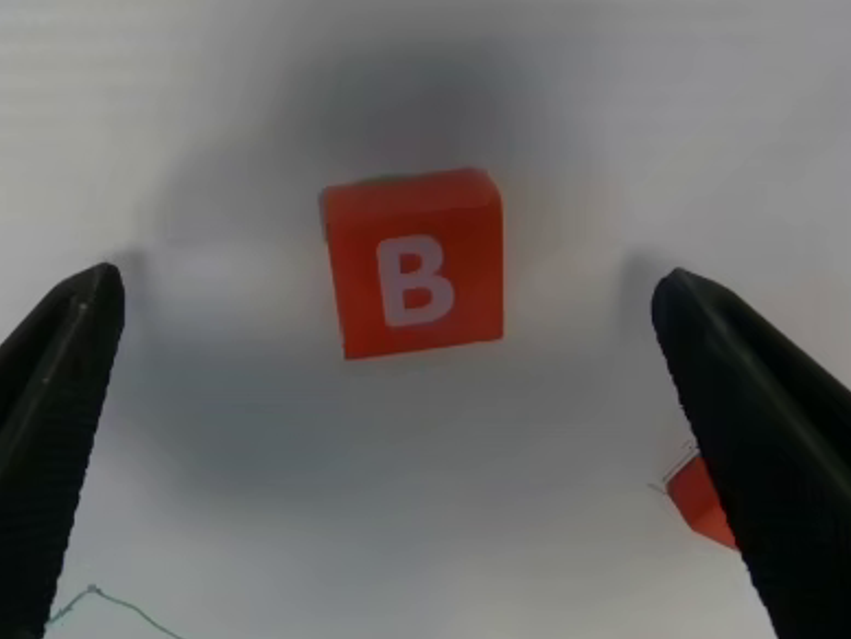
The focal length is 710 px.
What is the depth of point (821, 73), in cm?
12.3
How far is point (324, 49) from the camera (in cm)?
11.7
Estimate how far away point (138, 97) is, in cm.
12.0
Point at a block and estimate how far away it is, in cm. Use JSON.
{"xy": [412, 226], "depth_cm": 11.7}
